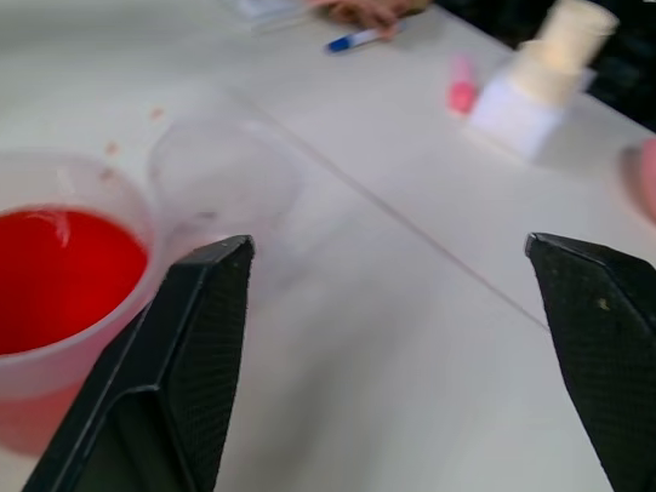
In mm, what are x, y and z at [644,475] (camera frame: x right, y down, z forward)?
(43, 31, 67)

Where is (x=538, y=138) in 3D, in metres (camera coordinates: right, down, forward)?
(0.202, -0.103, 0.458)

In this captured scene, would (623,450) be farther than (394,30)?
No

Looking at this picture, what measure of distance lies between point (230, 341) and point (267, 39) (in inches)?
20.34

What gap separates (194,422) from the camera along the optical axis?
0.067m

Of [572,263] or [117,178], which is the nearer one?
[572,263]

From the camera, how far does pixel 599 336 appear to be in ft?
0.249

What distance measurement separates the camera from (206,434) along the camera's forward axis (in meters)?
0.072

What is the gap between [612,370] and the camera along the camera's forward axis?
0.072 meters

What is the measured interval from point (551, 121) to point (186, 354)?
474mm

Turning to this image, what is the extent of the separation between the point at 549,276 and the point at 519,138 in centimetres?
40.6

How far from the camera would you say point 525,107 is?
45.0 cm

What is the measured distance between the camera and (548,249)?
9.3cm

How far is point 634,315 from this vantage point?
0.067 meters

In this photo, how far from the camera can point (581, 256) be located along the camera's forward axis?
3.19 inches

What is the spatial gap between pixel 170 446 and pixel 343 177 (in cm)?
35.3

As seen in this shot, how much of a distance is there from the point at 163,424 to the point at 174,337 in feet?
0.036

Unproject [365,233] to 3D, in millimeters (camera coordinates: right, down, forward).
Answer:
(28, -10, 367)

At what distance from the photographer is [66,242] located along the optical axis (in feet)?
0.627

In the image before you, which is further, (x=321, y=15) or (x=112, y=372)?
(x=321, y=15)

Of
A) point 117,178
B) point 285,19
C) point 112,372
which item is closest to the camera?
point 112,372

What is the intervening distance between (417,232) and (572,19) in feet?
0.883

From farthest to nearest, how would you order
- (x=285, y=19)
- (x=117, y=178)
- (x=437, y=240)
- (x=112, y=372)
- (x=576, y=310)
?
(x=285, y=19)
(x=437, y=240)
(x=117, y=178)
(x=576, y=310)
(x=112, y=372)
